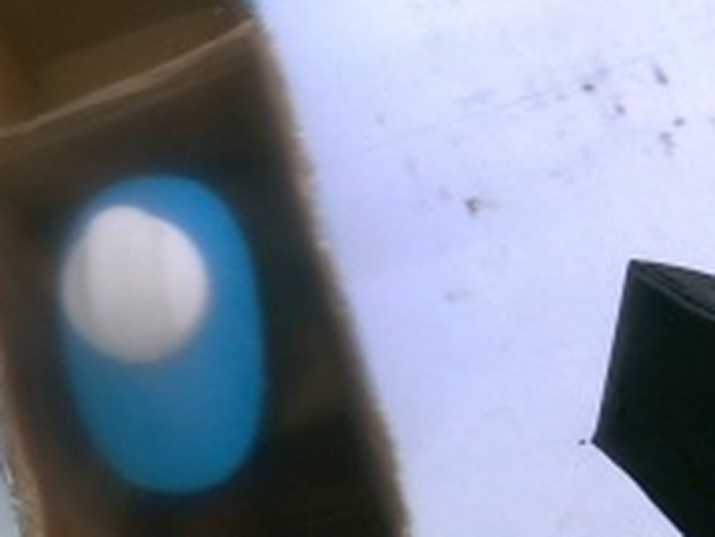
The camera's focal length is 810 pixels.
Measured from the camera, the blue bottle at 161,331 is 17 cm away.
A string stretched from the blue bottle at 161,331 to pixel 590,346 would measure 25 cm.
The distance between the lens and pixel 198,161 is 26 cm.
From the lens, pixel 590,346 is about 38 cm away.
